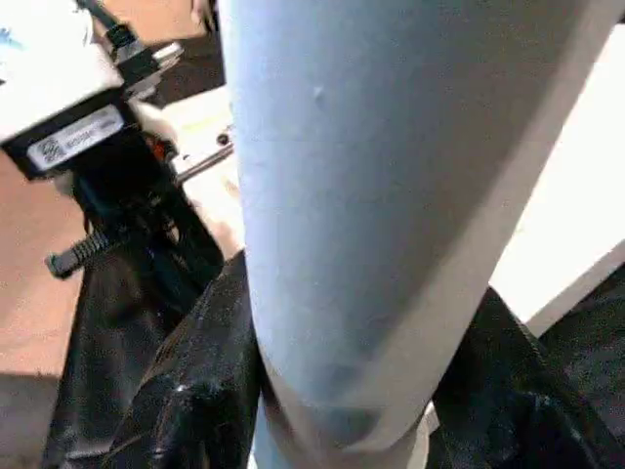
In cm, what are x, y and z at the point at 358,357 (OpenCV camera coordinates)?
(0.8, 1.9, 6.3)

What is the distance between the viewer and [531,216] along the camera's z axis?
191mm

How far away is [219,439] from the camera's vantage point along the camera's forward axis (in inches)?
2.55

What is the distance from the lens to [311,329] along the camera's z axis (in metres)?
0.061

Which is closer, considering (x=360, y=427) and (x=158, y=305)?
(x=360, y=427)

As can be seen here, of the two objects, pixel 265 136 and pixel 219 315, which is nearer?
pixel 265 136

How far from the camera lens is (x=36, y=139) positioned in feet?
0.460

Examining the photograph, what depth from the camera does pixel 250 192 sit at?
55mm

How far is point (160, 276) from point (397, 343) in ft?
0.569

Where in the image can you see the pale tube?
(390, 196)

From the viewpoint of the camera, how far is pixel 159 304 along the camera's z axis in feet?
0.704

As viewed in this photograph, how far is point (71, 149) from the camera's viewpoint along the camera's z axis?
0.147 m

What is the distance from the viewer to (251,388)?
7.2 cm

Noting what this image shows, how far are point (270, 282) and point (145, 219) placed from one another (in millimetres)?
164

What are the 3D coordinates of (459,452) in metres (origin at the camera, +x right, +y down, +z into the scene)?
(0.030, 0.041, 0.076)

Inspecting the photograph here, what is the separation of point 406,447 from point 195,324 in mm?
57

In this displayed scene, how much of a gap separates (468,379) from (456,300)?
22mm
